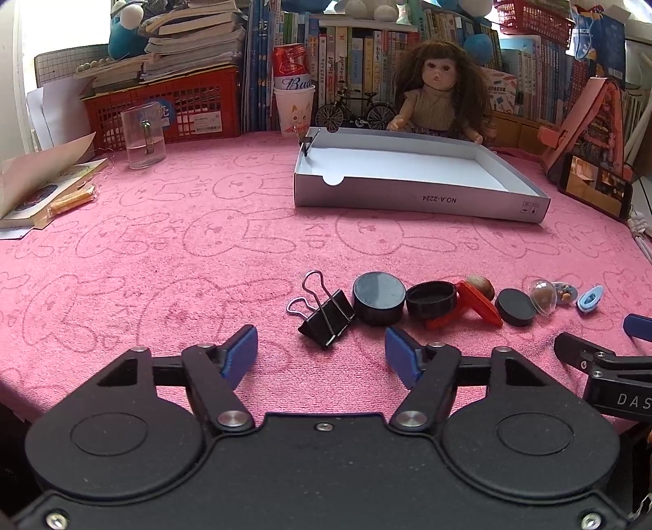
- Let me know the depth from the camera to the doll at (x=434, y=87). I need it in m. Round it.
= 0.46
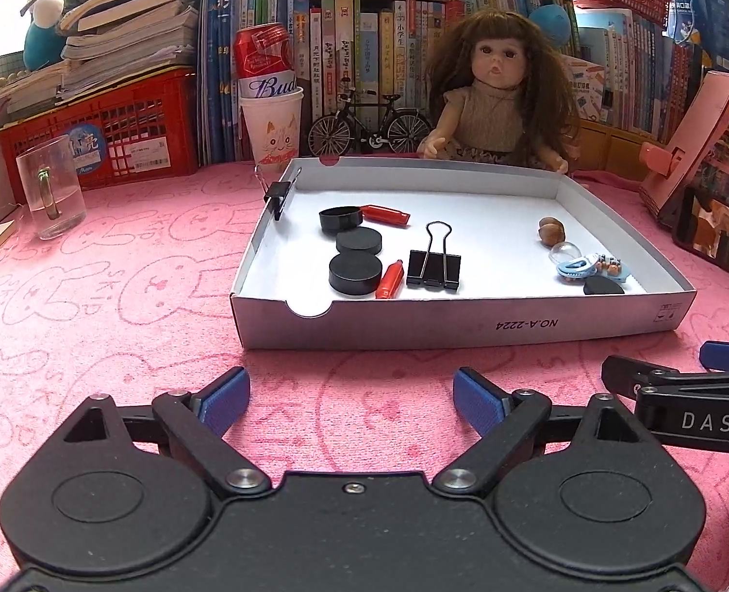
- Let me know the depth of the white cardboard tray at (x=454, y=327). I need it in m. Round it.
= 0.17
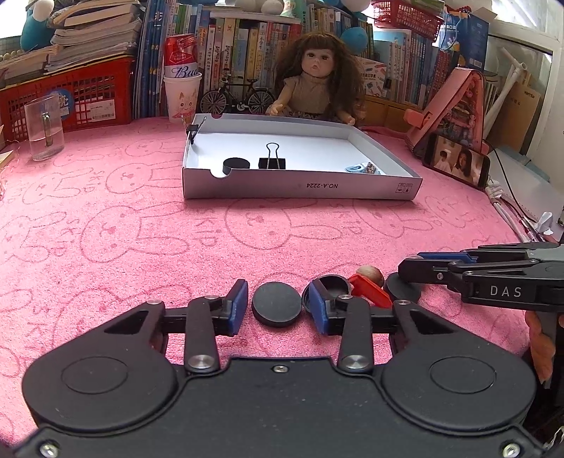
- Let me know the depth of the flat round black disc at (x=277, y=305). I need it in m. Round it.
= 0.16
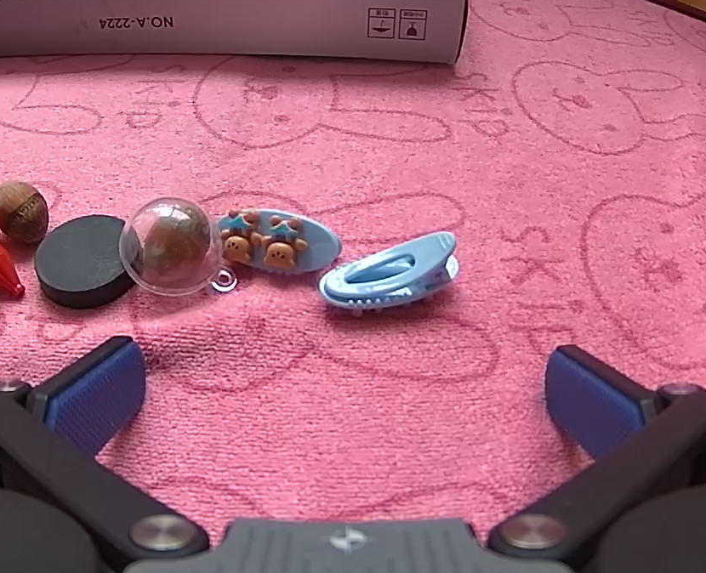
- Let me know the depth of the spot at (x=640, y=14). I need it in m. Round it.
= 0.35
